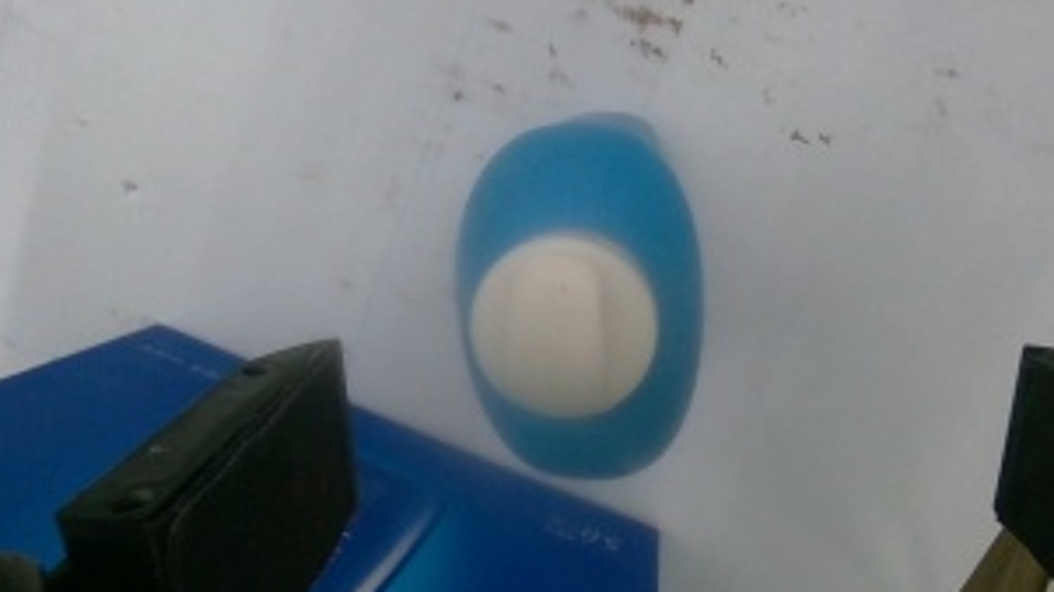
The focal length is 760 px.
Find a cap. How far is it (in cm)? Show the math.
Location: (562, 327)
Edges: (470, 325), (656, 325)
Span in pixels = 656 - 470 = 186 px
Physical span ≈ 3.2 cm
Distance = focal length · physical span / span in pixels = 760 · 3.2 / 186 = 13.1 cm
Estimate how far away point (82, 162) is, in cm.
32.7
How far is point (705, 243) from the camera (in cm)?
31.7
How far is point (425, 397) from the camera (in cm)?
34.3
